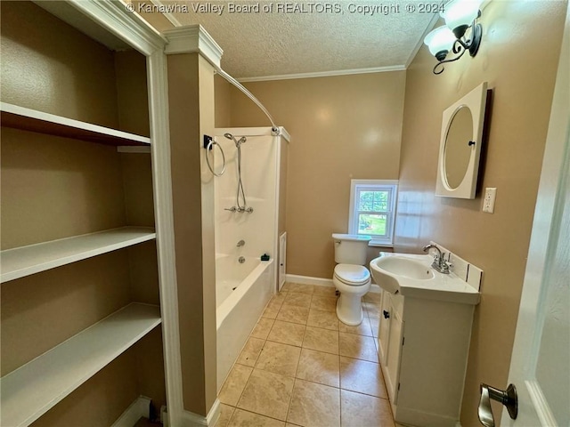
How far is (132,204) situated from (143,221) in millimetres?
113

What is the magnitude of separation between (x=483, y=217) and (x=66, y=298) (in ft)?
6.52

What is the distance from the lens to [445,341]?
3.97ft

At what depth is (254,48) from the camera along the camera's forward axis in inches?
90.2

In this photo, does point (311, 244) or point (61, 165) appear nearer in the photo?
point (61, 165)

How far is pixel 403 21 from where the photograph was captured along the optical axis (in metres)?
1.88

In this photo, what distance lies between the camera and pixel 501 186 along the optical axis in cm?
103

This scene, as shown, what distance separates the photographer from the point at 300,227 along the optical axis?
3.04 metres

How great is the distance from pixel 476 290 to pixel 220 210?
252 centimetres

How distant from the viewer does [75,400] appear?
1.01 m

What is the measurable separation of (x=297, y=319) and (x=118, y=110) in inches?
86.9

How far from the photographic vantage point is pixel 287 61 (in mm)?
2520

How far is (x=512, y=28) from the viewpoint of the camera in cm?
101

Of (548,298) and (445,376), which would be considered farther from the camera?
(445,376)

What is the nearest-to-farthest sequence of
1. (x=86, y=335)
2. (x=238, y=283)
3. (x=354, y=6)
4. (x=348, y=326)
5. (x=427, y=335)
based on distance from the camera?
(x=86, y=335) → (x=427, y=335) → (x=354, y=6) → (x=348, y=326) → (x=238, y=283)

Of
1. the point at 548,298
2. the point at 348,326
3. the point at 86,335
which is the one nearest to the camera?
the point at 548,298

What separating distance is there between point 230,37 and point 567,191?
2.59 metres

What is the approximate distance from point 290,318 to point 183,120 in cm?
204

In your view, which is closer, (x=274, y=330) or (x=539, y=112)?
(x=539, y=112)

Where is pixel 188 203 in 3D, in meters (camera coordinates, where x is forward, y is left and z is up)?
(1.10, 0.48, 0.05)

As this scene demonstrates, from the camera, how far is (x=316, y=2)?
172 cm

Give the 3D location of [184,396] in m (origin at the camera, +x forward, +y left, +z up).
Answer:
(1.26, 0.57, -1.04)

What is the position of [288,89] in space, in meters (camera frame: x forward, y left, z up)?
(2.86, -0.04, 1.60)
